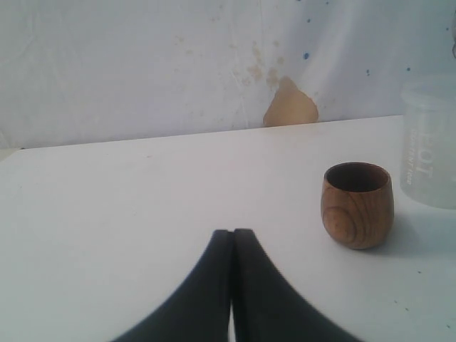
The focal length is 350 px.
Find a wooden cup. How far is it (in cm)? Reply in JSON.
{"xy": [357, 196], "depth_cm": 34.4}
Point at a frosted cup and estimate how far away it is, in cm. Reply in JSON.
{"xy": [428, 172], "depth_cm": 41.5}
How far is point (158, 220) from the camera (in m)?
0.478
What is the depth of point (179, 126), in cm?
74.0
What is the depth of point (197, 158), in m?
0.628
